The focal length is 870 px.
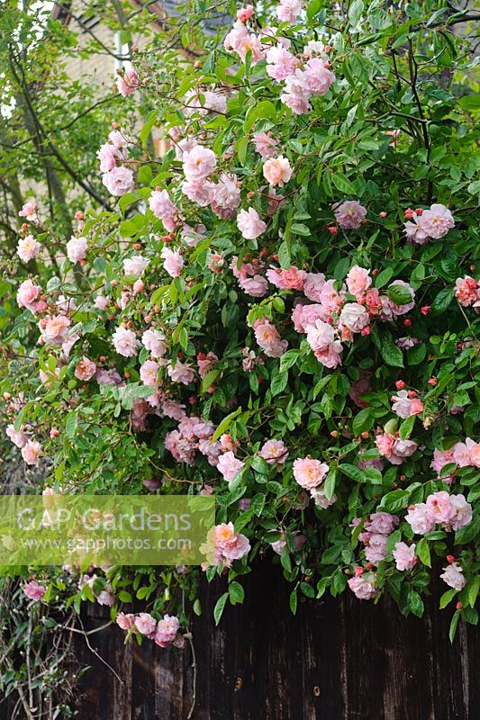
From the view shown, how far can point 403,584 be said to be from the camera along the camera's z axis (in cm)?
208

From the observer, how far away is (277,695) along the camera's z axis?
2.74 meters

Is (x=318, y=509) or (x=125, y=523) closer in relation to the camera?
(x=318, y=509)

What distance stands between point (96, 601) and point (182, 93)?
209 centimetres

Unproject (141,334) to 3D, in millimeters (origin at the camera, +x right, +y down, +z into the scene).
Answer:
(-288, -75, 2557)

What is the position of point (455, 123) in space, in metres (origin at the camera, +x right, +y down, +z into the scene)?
(0.98, -1.08, 3.98)

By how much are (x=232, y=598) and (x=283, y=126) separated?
124 centimetres

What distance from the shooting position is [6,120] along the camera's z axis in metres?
5.48

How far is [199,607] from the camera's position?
290 cm

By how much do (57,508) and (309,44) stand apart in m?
1.65

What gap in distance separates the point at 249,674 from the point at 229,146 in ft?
5.57

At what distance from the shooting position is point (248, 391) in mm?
2471

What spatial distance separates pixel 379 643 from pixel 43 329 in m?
1.35

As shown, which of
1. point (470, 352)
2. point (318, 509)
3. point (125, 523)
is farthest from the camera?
point (125, 523)

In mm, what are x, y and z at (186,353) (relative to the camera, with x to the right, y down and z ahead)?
(-141, -18, 2309)

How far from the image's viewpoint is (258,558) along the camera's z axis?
282 cm

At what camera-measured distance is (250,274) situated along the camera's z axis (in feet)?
7.38

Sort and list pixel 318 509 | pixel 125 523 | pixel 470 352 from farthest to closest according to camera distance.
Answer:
pixel 125 523
pixel 318 509
pixel 470 352

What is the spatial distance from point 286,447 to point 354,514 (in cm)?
25

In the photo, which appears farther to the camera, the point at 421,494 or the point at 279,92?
the point at 279,92

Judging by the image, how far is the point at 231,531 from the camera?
2.23 metres

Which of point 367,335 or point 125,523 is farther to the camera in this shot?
point 125,523

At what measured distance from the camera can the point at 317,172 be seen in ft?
6.59
